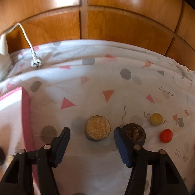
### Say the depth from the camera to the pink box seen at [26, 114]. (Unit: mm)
Roughly 121 millimeters

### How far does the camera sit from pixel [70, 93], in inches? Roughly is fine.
Roughly 7 inches

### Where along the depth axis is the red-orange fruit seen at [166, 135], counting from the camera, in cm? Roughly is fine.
Roughly 13 centimeters

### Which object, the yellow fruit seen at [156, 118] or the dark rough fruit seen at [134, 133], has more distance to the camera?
The yellow fruit

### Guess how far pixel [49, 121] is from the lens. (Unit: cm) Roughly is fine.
Roughly 14 centimeters

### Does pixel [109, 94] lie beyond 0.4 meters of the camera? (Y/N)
N

